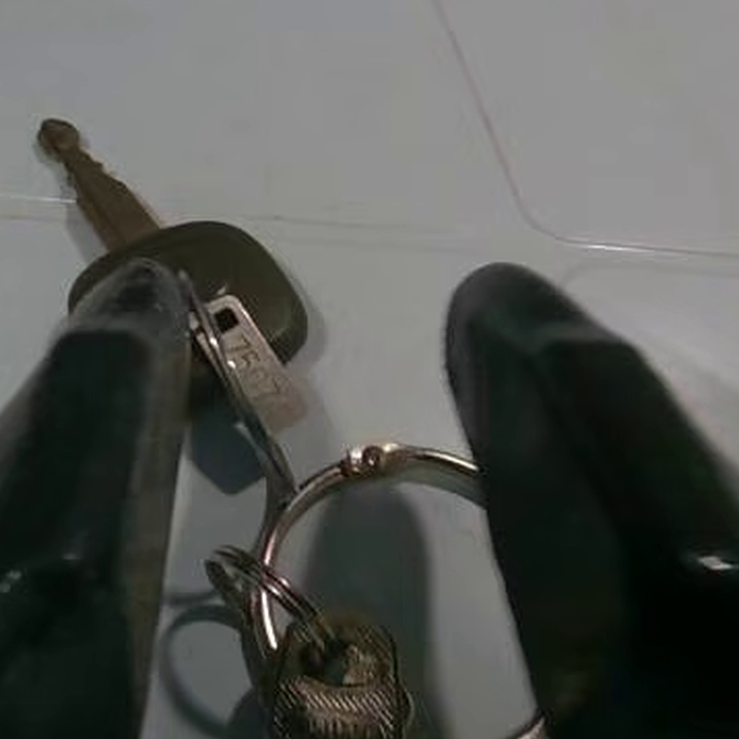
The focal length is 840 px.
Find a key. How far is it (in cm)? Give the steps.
Location: (337, 700)
Edge pixels: (263, 685), (401, 685)
Span in the image = 401 - 263 = 138 px
Physical span ≈ 1.6 cm
Distance from the camera = focal length × physical span / span in the image = 840 × 1.6 / 138 = 9.7 cm
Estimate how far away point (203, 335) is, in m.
0.114
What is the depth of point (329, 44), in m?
0.181
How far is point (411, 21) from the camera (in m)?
0.188
